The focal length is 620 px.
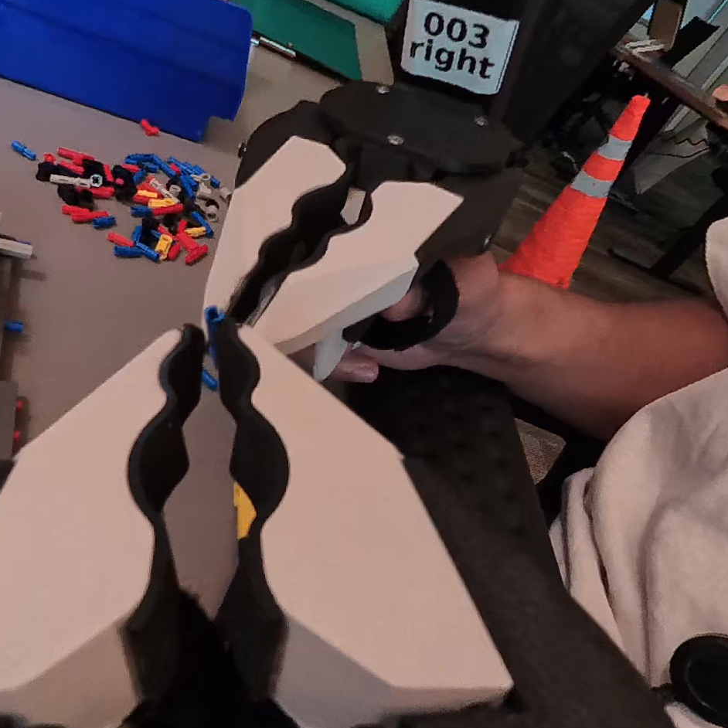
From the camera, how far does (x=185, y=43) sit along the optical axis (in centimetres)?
43.7

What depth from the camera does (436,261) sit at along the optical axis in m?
0.20

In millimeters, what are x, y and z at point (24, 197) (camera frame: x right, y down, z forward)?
(-196, -97, 330)

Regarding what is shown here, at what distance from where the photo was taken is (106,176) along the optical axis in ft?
1.26

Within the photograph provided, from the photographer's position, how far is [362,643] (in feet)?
0.23

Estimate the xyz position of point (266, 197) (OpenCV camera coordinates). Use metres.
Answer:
(-0.033, -0.052, 0.198)

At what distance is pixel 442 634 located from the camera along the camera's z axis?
0.07m

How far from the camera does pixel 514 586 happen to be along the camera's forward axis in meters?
0.08

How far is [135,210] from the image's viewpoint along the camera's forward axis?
0.37 meters

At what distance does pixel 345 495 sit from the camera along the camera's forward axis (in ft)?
0.30

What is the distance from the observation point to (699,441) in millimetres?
344
